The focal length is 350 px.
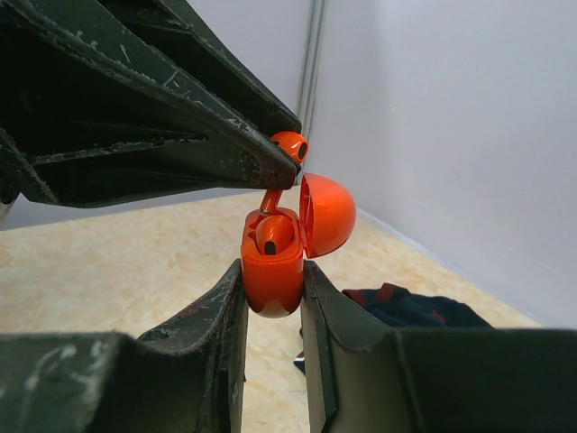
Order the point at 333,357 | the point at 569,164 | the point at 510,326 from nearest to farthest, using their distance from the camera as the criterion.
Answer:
the point at 333,357
the point at 569,164
the point at 510,326

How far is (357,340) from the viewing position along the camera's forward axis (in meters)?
0.069

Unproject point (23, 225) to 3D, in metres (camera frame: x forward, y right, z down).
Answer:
(0.672, -0.509, 0.011)

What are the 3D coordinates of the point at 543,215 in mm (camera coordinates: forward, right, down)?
(550, 402, -7)

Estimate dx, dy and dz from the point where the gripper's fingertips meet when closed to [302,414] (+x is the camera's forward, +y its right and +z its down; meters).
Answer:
(0.224, 0.019, 0.187)

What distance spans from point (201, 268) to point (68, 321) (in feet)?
0.655

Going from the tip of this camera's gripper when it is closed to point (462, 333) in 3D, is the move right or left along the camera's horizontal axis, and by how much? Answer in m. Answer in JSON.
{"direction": "right", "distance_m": 0.021}

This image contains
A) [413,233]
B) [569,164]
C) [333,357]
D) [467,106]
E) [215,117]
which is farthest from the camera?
[413,233]

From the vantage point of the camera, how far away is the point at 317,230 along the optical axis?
0.106 m

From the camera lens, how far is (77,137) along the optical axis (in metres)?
0.102

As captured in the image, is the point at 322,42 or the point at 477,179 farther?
the point at 322,42

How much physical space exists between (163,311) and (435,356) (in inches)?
19.56

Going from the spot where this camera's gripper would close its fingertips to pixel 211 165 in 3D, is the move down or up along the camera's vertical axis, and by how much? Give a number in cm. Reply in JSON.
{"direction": "up", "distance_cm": 3.8}

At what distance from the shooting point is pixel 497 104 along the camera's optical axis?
1.890 feet

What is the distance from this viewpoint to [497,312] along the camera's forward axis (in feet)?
1.887

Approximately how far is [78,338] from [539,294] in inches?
27.56

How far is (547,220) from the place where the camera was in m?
0.547

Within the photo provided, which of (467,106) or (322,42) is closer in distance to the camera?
(467,106)

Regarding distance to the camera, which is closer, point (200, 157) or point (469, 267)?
point (200, 157)

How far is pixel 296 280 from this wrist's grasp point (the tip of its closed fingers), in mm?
39

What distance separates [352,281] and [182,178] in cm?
51.3

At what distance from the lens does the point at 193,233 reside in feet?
2.208

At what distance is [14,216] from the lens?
0.661 meters

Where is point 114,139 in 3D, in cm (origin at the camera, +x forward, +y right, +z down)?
(10.3, -5.1, -2.4)

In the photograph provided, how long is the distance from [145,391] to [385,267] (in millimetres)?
647

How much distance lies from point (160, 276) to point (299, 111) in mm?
588

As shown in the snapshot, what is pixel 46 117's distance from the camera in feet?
0.317
